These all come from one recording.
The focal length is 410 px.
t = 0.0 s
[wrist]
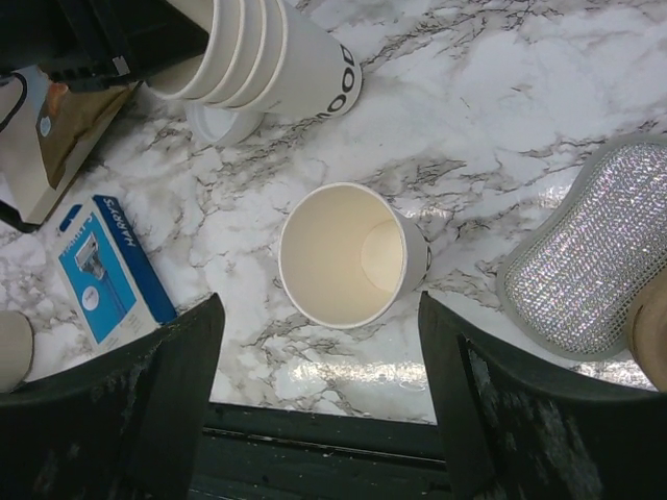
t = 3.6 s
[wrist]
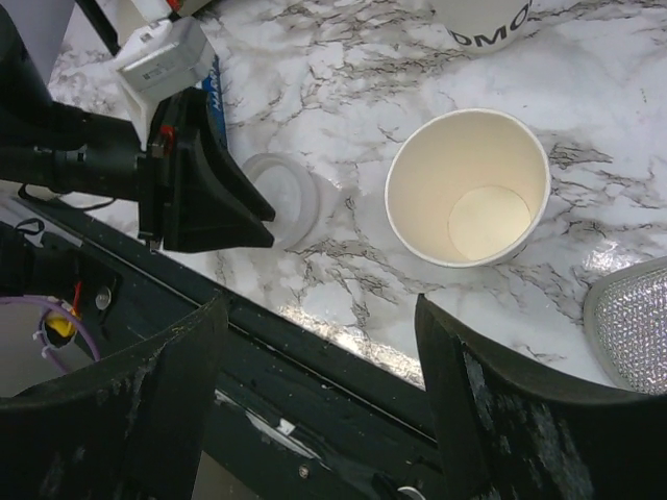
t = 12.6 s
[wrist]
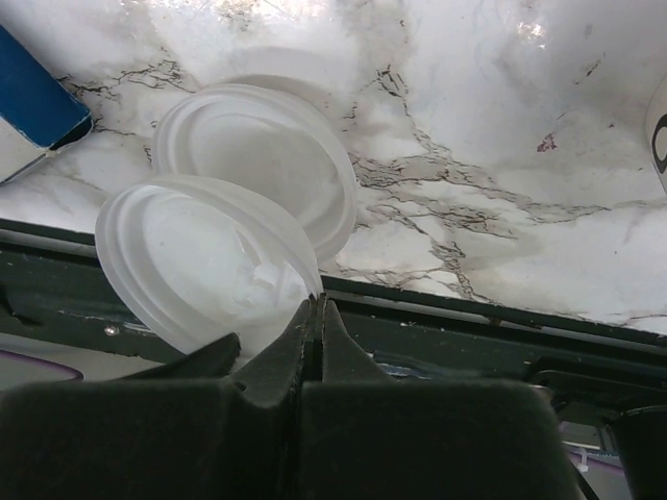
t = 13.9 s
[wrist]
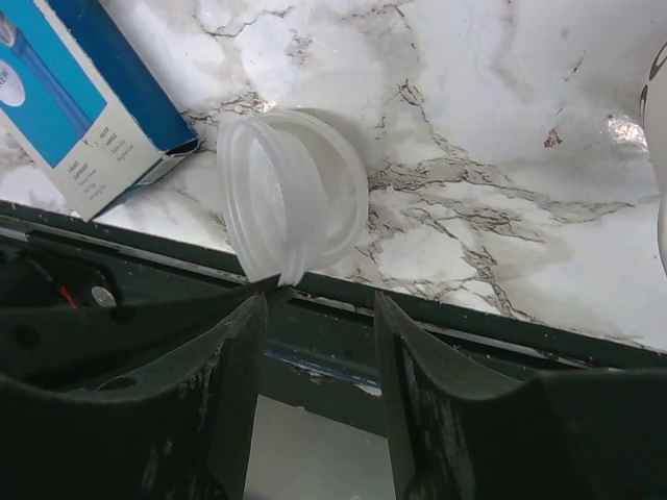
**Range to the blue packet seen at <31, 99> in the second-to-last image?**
~6.5 in

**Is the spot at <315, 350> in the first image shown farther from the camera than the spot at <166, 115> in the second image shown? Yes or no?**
yes

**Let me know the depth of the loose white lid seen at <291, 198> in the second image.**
~16.0 in

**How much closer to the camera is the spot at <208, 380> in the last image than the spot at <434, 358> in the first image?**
1.6 in

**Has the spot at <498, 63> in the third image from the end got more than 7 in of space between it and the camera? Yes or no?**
yes

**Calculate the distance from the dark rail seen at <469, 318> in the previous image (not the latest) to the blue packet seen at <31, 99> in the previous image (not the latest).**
~10.0 in

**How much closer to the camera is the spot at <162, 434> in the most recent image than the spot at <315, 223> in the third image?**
5.5 in

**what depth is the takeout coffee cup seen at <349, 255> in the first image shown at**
~13.5 in

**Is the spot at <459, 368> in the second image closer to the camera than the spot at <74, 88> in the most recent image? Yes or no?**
yes

